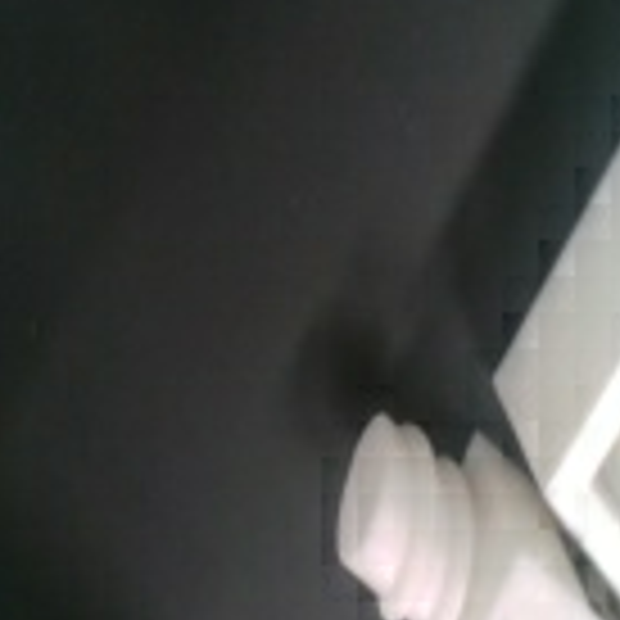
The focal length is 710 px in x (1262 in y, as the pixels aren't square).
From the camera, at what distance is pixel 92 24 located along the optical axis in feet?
0.48

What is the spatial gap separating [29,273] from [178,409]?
3.6 cm

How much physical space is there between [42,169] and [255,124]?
45mm

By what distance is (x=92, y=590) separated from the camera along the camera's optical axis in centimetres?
17.1

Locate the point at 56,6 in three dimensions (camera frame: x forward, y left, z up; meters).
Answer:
(0.145, 0.051, 0.034)

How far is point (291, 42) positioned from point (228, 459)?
5.6cm

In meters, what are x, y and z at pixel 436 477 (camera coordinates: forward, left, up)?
(0.149, -0.026, -0.020)

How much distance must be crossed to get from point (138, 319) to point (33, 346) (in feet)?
0.08

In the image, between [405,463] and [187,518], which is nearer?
[405,463]

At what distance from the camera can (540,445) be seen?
0.14 m

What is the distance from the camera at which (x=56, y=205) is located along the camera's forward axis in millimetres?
152

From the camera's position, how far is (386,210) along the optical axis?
158 millimetres

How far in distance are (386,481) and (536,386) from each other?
0.113 ft

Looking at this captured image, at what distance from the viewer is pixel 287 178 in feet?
0.51

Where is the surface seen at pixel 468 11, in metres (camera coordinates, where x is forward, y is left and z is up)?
(0.151, -0.033, 0.035)

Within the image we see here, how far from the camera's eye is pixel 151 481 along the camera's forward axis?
16.7 cm

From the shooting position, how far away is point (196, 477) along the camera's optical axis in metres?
0.17

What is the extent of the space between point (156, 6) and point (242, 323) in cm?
4.2

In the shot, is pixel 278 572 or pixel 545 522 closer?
pixel 545 522

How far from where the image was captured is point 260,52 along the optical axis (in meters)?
0.15
